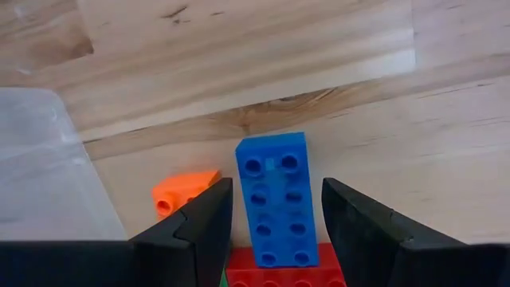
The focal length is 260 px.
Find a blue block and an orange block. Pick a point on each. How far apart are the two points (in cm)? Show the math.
Blue block: at (272, 155), depth ≈ 11.4 cm
Orange block: at (181, 187), depth ≈ 13.1 cm
Gap in the image plane ≈ 4.8 cm
Depth gap = 13.1 - 11.4 = 1.7 cm
Distance = √(gap in the image plane² + depth gap²) = √(4.8² + 1.7²) = 5.1 cm
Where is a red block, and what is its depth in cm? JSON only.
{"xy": [247, 275], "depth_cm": 13.8}
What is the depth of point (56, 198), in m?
0.17
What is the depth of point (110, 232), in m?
0.17
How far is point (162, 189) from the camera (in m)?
0.13
